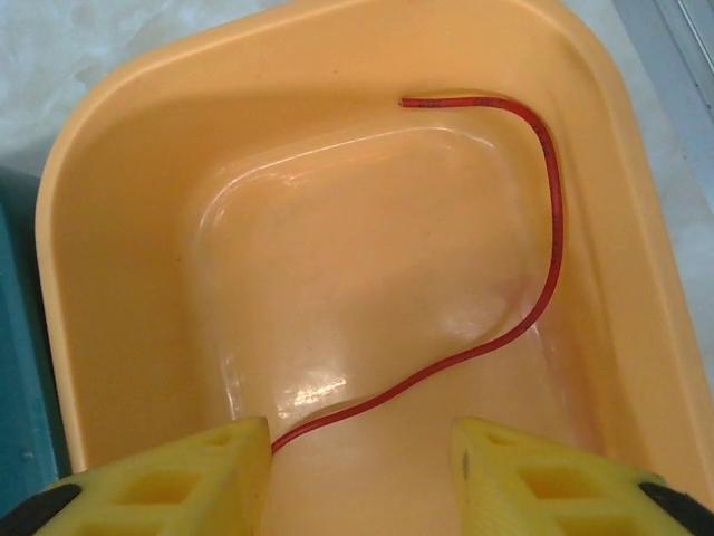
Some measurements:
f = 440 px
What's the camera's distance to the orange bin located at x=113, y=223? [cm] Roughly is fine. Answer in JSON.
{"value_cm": 15}
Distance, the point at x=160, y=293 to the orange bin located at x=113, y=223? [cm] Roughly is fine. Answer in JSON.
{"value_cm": 3}
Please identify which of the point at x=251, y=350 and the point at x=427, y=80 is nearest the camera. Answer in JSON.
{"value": "point at x=427, y=80"}
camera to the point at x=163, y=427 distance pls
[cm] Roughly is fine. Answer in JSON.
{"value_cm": 15}
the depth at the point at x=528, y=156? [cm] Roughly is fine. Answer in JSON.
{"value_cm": 15}
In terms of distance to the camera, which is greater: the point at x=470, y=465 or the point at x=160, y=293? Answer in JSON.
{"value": "point at x=160, y=293"}
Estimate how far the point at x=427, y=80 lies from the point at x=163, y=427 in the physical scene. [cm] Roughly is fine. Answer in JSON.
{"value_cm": 15}
